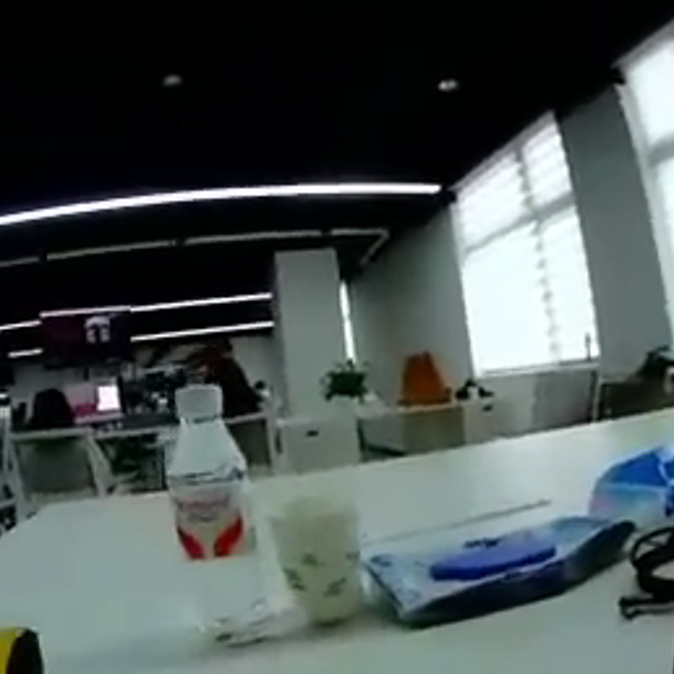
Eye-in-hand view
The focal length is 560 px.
Fingers open to 70 mm. Is the cup narrow enough for them? Return a boolean.
Answer:
true
To get the cup over to the bottle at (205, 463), would it have to go right or left in the image?
Answer:
left
